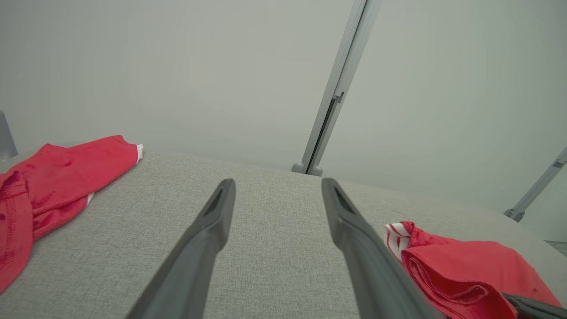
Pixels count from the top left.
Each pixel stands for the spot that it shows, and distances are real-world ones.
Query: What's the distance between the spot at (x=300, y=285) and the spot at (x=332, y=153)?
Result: About 23.4 inches
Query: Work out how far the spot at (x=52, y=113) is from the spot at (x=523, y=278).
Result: About 43.3 inches
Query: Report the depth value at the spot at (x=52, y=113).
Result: About 23.7 inches
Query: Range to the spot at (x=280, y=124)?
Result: About 27.3 inches
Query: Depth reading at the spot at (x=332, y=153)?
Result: About 30.0 inches
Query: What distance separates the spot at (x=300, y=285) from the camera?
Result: About 8.4 inches
